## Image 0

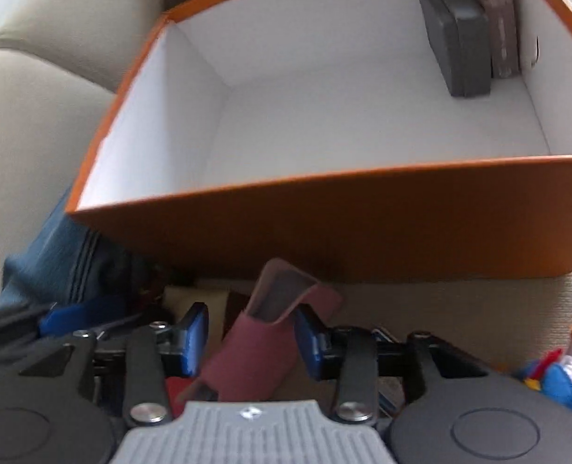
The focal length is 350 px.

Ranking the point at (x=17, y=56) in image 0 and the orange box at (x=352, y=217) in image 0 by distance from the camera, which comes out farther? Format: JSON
{"answer": "point at (x=17, y=56) in image 0"}

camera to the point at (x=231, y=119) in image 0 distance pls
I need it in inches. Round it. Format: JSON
{"answer_in": 13}

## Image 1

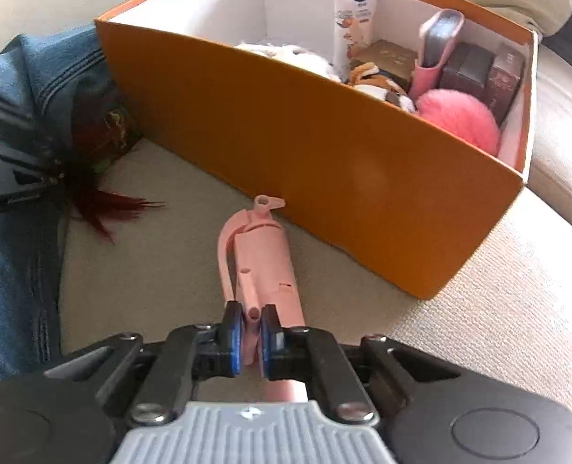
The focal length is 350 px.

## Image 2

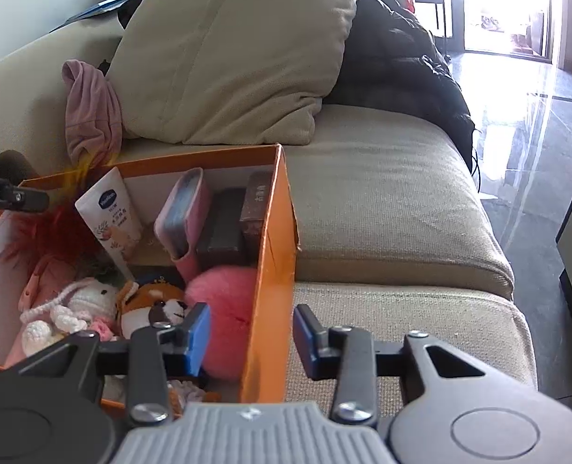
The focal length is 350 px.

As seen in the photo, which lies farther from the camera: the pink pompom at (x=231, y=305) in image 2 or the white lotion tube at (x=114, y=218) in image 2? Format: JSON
{"answer": "white lotion tube"}

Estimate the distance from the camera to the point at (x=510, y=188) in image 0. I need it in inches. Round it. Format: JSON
{"answer_in": 4}

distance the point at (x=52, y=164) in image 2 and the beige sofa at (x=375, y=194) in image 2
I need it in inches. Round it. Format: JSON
{"answer_in": 20}

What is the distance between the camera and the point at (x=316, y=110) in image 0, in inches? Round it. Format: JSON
{"answer_in": 11}

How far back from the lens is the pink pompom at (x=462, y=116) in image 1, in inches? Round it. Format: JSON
{"answer_in": 8}

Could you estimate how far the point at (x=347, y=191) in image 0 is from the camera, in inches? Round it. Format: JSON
{"answer_in": 5}

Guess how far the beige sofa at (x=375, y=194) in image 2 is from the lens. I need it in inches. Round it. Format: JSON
{"answer_in": 15}

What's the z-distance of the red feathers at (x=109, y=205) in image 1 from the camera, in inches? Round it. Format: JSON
{"answer_in": 10}

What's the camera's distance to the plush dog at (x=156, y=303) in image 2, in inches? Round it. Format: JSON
{"answer_in": 9}

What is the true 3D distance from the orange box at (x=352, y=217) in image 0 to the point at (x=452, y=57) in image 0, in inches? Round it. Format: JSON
{"answer_in": 6}

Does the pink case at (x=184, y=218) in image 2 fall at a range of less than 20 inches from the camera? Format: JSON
{"answer": true}

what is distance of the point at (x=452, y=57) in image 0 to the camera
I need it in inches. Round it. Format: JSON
{"answer_in": 8}

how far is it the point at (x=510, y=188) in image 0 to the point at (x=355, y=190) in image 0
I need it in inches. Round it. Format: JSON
{"answer_in": 2}

